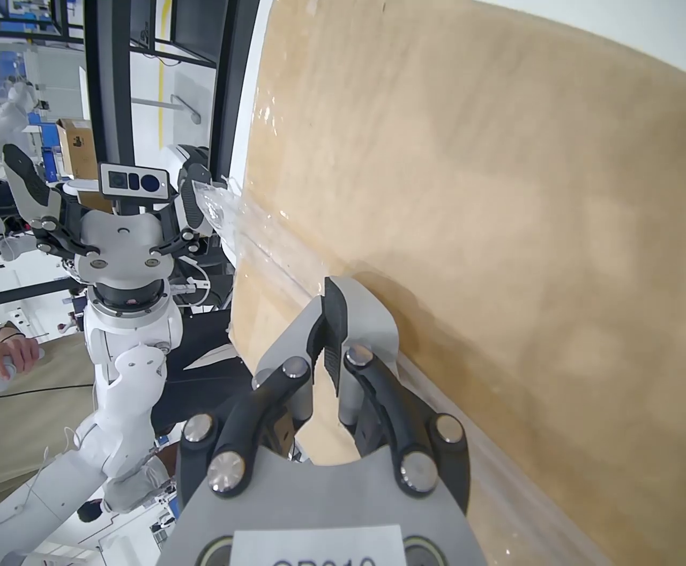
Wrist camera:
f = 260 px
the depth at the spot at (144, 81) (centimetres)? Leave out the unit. 181.1
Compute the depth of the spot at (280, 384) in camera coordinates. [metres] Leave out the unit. 0.078
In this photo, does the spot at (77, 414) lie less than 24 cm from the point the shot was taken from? no
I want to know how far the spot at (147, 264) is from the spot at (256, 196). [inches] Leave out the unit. 5.5
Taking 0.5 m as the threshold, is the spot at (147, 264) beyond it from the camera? no
